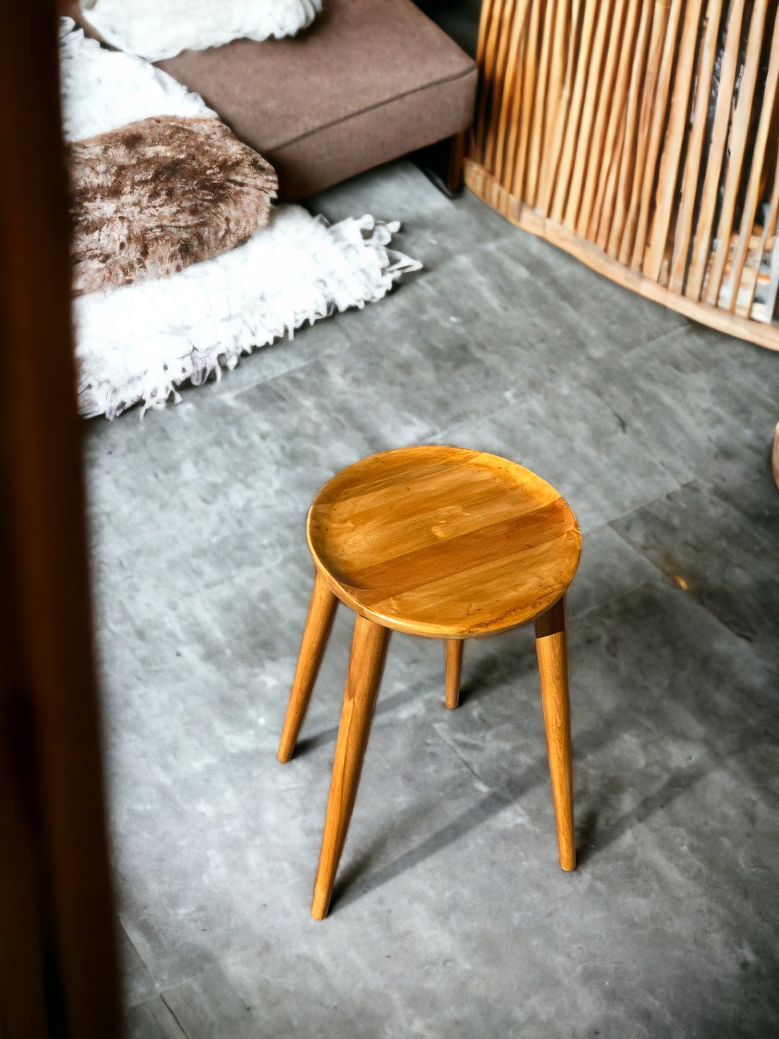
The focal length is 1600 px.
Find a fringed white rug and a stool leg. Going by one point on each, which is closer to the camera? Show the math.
Fringed white rug: at (216, 288), depth ~ 290.6 cm
Stool leg: at (350, 750), depth ~ 197.2 cm
Comparison: 197.2 < 290.6
Answer: stool leg
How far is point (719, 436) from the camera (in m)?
2.839
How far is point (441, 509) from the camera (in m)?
2.023
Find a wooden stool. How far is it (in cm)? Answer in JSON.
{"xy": [432, 587], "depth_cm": 191.8}
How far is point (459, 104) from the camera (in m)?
3.205
